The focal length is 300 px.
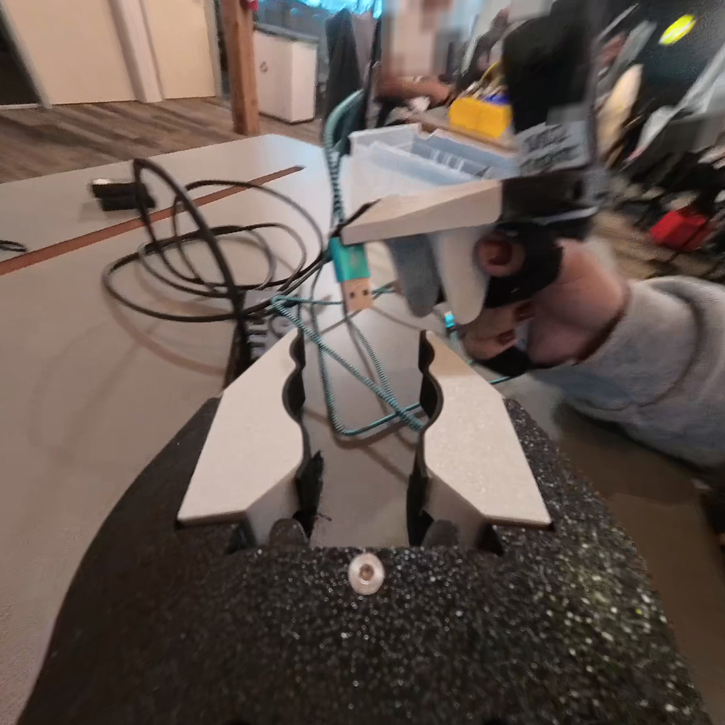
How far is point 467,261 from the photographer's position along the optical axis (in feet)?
0.450

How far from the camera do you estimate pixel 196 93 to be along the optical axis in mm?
3827

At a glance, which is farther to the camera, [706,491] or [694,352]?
[706,491]

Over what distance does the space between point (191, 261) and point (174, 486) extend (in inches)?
12.53

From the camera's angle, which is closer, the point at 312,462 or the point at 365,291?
the point at 365,291

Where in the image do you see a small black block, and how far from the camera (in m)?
(117,191), 0.354 m

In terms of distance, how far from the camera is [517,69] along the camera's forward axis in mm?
167

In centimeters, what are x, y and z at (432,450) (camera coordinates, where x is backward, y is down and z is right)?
(-7.6, 2.2, 1.7)

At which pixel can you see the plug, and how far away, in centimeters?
[350, 270], 11.9 centimeters

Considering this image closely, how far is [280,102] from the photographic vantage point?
12.015 feet

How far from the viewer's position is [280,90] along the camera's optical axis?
11.766ft

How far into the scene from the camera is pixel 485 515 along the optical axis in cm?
6.2

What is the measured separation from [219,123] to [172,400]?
4216 millimetres

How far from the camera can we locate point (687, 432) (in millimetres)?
221

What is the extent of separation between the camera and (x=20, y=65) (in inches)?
97.52

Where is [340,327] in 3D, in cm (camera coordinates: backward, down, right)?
(-28.9, -3.3, -2.1)

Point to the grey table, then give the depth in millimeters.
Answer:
[78, 372], 208 millimeters

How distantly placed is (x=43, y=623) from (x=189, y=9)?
5492 millimetres

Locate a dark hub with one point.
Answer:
[253,327]

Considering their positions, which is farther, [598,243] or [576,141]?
[598,243]

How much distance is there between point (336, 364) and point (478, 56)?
3312mm
